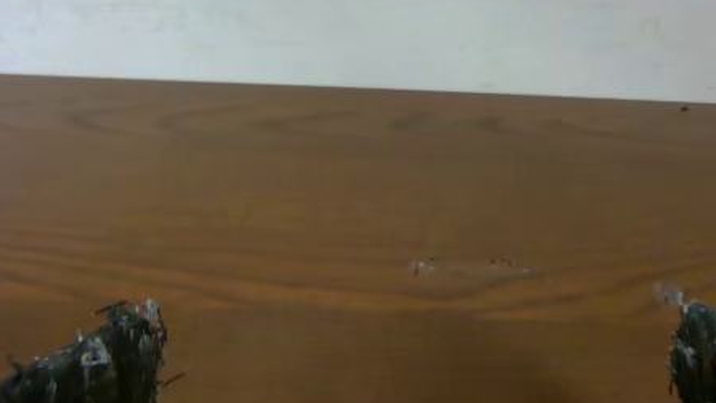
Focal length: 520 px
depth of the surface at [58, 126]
Estimated at 53.2 centimetres.
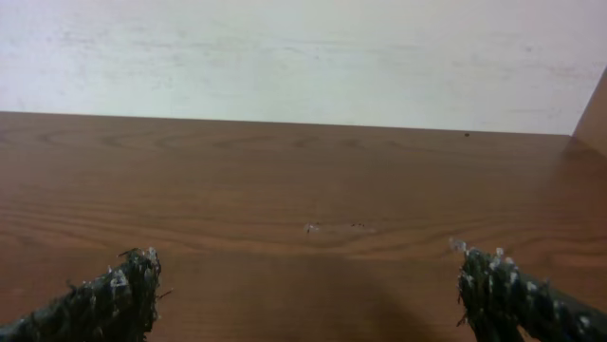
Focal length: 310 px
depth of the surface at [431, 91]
Estimated at 57.3 centimetres.
